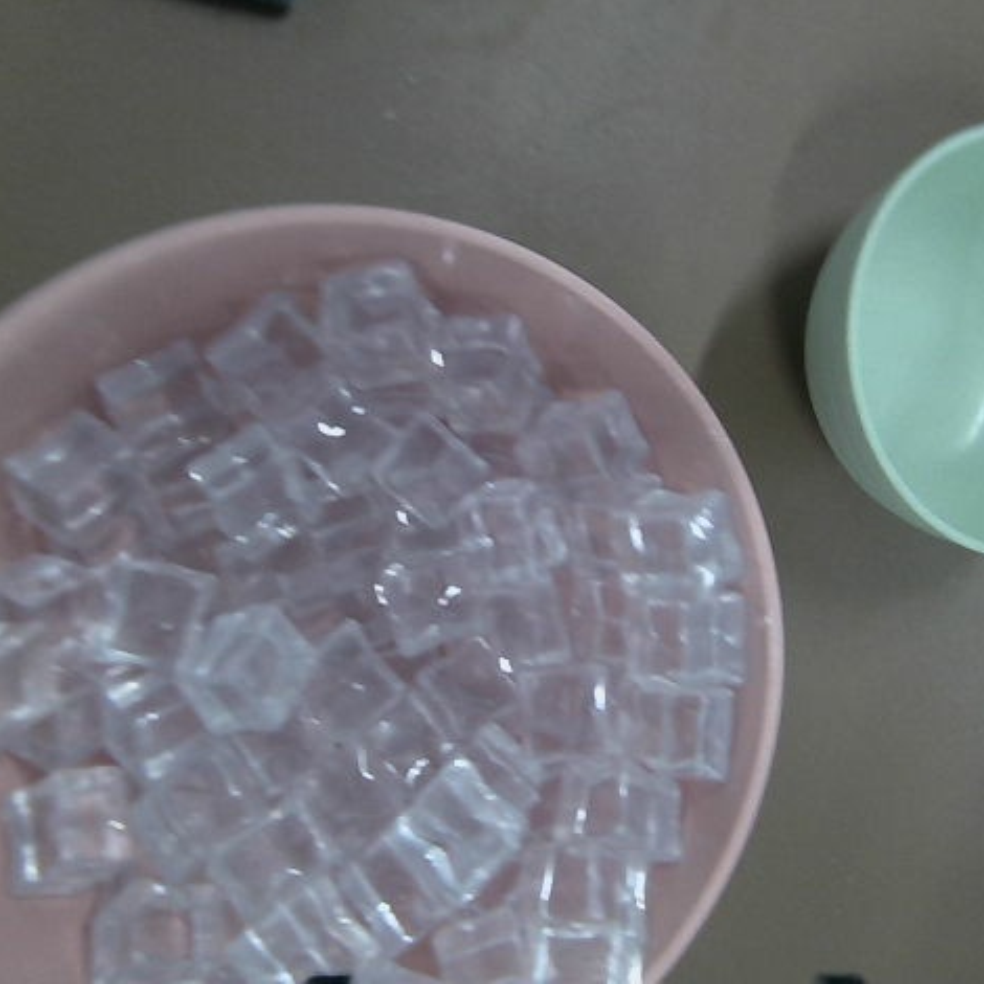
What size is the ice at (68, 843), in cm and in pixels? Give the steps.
Actual size ≈ 2.9 cm
Edge pixels: (64, 771), (72, 892)
Apparent size = √((72 - 64)² + (892 - 771)²) = 121 px
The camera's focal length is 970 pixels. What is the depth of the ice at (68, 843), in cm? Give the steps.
Distance from the camera = focal length × actual size / apparent size = 970 × 2.9 / 121 = 23.2 cm
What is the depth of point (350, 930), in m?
0.24
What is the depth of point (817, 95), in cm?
33.6
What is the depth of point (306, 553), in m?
0.24
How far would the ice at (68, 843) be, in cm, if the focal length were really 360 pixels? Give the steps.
Distance from the camera = focal length × actual size / apparent size = 360 × 2.9 / 121 = 8.6 cm
